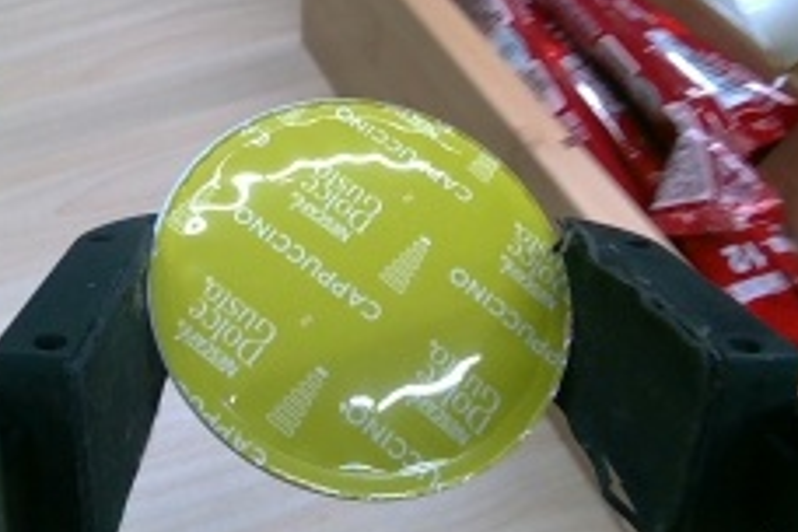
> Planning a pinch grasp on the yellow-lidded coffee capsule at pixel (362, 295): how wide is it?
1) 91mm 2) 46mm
2
